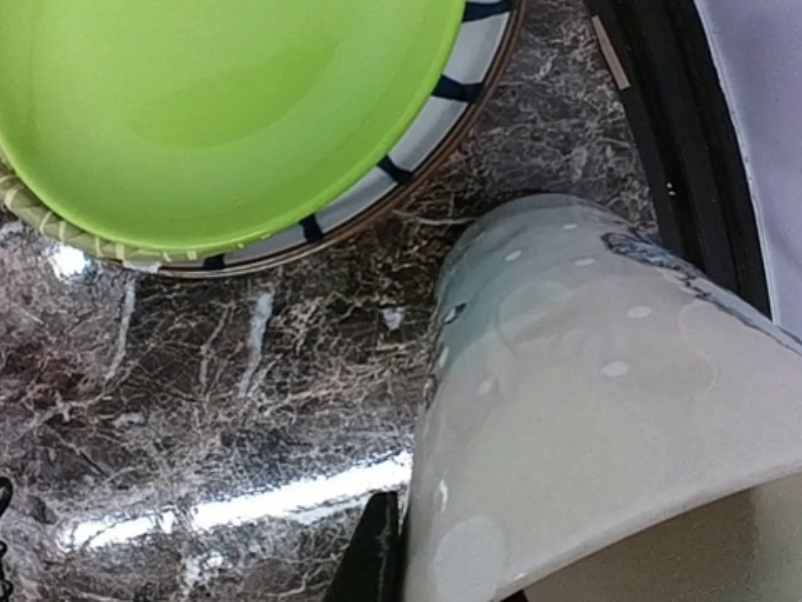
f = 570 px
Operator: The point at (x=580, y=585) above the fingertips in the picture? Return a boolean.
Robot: False
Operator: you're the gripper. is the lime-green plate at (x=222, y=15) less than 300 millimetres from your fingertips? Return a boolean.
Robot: True
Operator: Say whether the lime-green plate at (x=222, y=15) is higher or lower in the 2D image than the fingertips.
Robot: Higher
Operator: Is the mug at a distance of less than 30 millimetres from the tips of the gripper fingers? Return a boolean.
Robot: False
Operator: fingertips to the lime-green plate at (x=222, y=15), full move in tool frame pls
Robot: 56 millimetres left; 78 millimetres up; 92 millimetres forward
